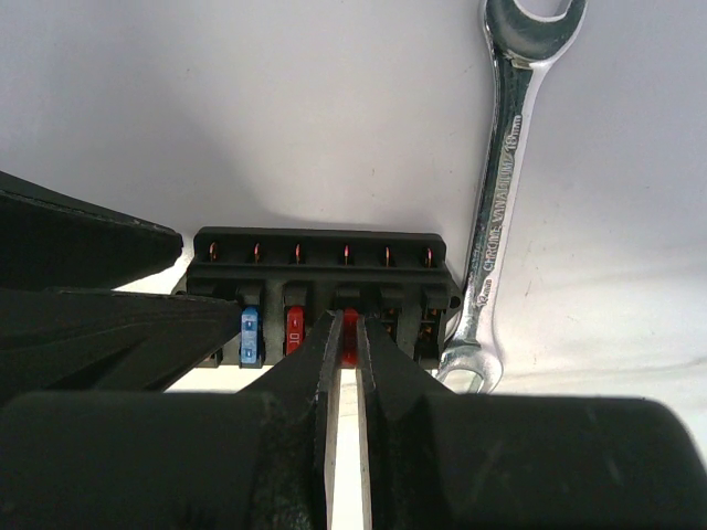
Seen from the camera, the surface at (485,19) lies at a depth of 140 millimetres.
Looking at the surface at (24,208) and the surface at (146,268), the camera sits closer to the surface at (24,208).
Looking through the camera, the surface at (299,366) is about 92 millimetres away.
